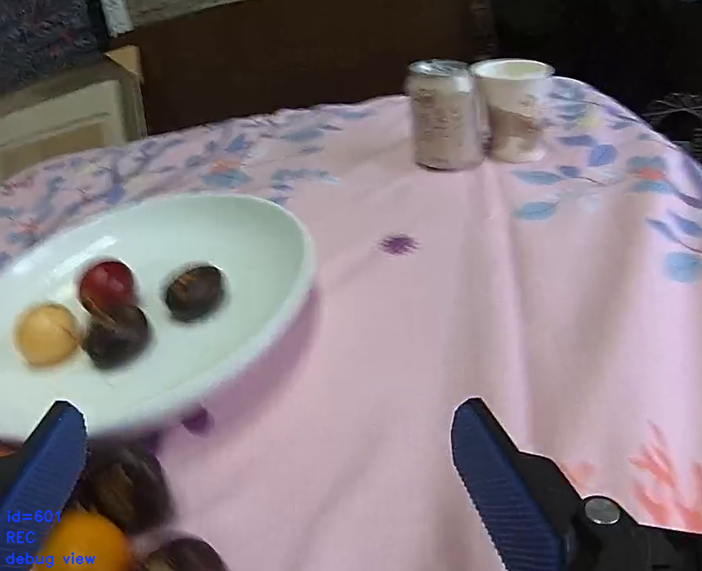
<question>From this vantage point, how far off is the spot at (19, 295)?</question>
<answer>33.5 cm.</answer>
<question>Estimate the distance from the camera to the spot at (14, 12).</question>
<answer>112.1 cm.</answer>
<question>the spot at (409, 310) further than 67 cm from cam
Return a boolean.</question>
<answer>False</answer>
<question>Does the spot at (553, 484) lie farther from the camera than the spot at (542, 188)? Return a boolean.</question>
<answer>False</answer>
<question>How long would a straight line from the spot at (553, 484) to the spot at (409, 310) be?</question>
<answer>22.2 cm.</answer>
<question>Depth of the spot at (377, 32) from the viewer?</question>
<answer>107.2 cm.</answer>
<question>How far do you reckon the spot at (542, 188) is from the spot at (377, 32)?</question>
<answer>84.0 cm.</answer>
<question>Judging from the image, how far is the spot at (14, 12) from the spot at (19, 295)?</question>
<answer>135.4 cm.</answer>
